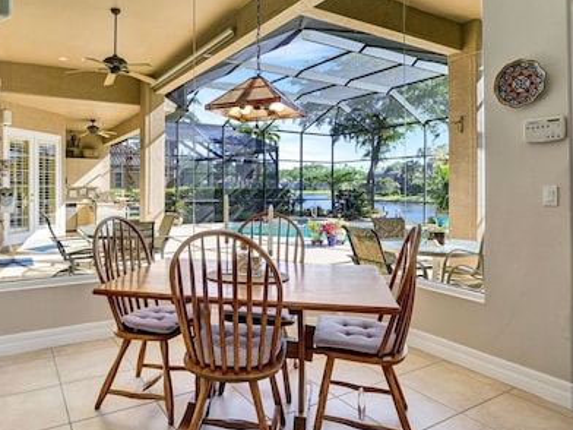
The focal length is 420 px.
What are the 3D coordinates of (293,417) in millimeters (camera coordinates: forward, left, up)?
(2340, -19, -1089)

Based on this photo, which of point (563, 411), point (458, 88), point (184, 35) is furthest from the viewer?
point (184, 35)

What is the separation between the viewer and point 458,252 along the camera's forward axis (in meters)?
3.31

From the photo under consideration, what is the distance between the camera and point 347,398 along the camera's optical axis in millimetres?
2594

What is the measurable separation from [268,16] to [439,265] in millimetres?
2719

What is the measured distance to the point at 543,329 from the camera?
9.00 feet

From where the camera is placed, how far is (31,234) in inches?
130

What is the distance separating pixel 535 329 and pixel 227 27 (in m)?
3.49

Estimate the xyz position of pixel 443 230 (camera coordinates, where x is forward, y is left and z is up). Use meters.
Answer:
(3.47, -1.21, -0.11)

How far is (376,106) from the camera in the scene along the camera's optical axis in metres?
3.88

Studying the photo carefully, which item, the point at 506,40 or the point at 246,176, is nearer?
the point at 506,40

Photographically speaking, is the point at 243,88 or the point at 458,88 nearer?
the point at 243,88

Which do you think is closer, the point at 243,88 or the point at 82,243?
the point at 243,88

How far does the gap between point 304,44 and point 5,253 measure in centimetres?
330

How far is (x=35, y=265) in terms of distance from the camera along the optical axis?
10.4 feet

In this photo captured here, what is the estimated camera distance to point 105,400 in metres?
2.39

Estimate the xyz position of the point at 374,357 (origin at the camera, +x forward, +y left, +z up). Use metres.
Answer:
(2.05, -0.40, -0.66)

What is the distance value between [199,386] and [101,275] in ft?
2.66

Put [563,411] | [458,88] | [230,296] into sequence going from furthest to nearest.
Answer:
[458,88] → [563,411] → [230,296]

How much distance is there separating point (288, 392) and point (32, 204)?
270 cm

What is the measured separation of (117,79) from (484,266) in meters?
3.49

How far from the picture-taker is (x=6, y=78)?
3.43 m

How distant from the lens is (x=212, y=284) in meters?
2.25
